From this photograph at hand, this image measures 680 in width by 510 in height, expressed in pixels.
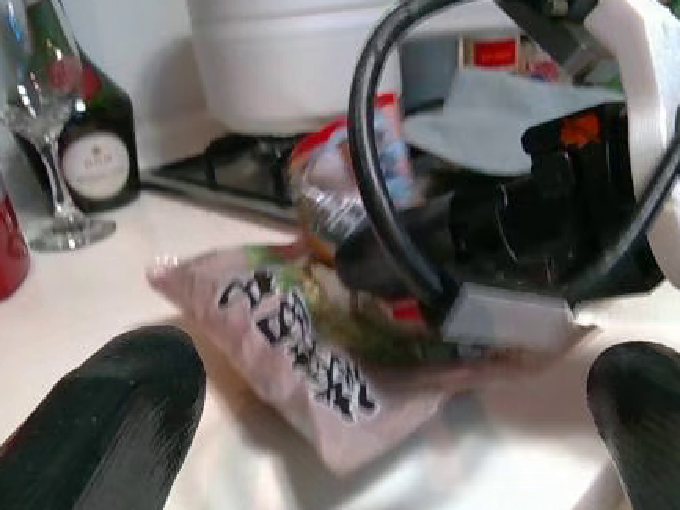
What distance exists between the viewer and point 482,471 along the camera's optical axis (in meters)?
0.221

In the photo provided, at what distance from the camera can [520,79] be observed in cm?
50.5

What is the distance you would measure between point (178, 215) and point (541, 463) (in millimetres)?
384

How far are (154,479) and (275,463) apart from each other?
159 millimetres

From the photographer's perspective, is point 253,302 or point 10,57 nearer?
point 253,302

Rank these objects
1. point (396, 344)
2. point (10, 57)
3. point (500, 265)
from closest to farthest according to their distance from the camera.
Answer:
point (500, 265), point (396, 344), point (10, 57)

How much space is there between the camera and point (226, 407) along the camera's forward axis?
26.6 cm

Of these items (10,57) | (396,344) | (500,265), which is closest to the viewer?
(500,265)

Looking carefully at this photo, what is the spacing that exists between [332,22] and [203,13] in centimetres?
10.6

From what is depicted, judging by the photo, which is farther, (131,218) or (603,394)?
(131,218)

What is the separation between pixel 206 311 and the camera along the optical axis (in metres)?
0.256

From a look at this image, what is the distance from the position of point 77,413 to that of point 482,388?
213mm

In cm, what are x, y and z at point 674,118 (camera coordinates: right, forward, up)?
(8.5, 16.2, 3.5)

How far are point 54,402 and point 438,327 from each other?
8.6 cm

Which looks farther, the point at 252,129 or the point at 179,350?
the point at 252,129

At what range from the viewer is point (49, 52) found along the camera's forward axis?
19.54 inches

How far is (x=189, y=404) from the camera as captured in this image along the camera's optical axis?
94 mm

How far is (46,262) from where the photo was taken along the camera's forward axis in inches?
18.37

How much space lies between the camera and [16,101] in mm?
473

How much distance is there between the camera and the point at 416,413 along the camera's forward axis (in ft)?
0.691

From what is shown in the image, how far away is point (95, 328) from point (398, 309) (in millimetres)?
218

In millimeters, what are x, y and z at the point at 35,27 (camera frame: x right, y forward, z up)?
(-233, 494, 174)

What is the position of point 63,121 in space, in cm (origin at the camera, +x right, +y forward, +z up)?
(-21.0, 48.9, 10.1)
